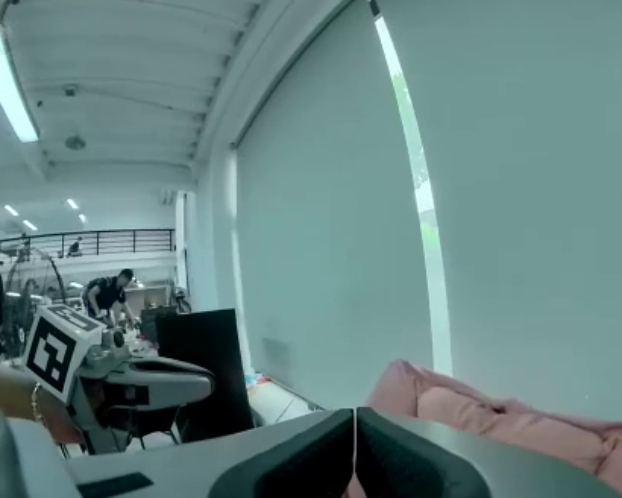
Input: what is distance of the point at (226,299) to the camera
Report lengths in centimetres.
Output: 192.6 centimetres
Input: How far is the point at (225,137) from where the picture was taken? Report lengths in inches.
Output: 85.6 inches
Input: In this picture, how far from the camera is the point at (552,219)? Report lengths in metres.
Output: 0.344 metres
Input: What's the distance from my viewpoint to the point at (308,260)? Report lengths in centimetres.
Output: 111.3 centimetres
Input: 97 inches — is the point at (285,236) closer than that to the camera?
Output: yes
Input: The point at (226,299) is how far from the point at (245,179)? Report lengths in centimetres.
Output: 101.2 centimetres
